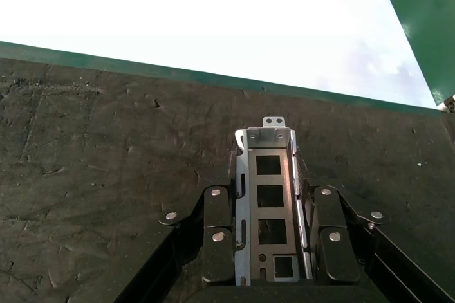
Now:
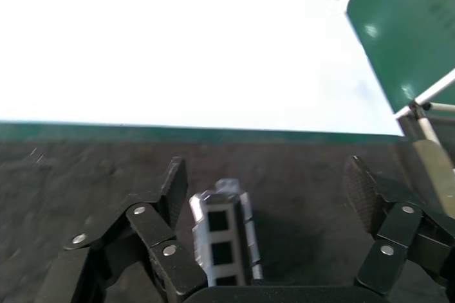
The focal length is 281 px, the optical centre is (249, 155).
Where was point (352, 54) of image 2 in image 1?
[393, 38]
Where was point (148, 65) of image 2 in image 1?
[186, 31]
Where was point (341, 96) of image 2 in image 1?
[379, 79]
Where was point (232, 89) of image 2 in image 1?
[269, 62]
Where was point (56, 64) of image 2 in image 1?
[98, 22]
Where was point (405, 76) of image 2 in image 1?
[442, 75]
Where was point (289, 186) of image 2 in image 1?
[335, 143]
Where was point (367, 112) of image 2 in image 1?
[406, 97]
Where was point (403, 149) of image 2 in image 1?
[454, 121]
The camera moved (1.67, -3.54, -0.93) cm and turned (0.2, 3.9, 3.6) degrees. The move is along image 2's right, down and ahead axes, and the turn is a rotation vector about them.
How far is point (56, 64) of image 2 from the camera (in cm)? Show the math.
Match in image 1: (98, 22)
Lens distortion: small
With the camera's turn undone = (98, 22) rotated by (-0.2, -3.9, -3.6) degrees = (64, 28)
Disparity in y = 28 - 64 = -36 px
Pixels from centre = 28 - 155 = -127 px
Depth = (focal length * move down - pixels from centre * move ahead) / disparity = (281 * (-3.54) - (-127) * (-0.93)) / (-36) = (-994.74 - 118.11) / (-36) = -1112.85 / (-36) = 30.9 cm
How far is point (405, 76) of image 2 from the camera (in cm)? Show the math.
Match in image 1: (442, 75)
Lens distortion: small
With the camera's turn undone = (442, 75) rotated by (-0.2, -3.9, -3.6) degrees = (410, 69)
Disparity in y = 69 - 76 = -7 px, too small to triangulate
Depth: about 139.0 cm
